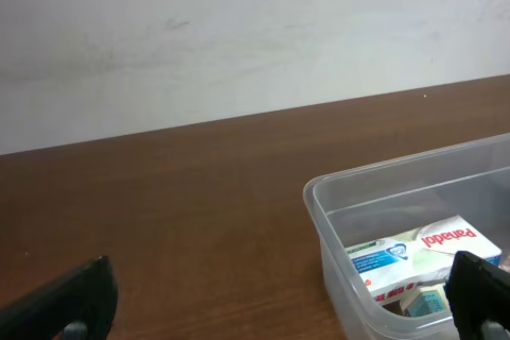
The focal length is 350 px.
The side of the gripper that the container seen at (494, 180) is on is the right.
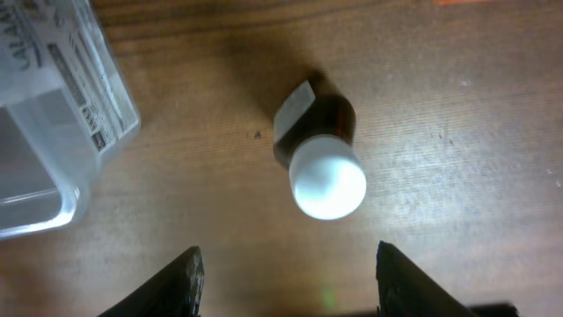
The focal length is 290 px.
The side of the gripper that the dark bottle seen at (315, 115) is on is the right.
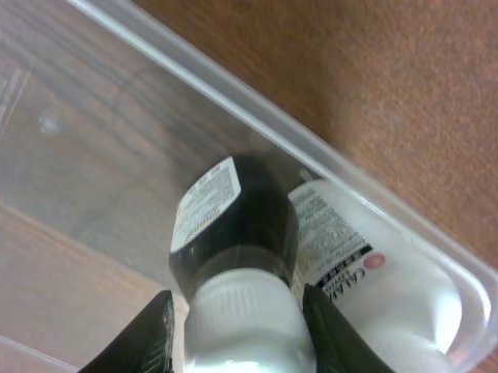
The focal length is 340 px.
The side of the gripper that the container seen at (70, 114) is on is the left.
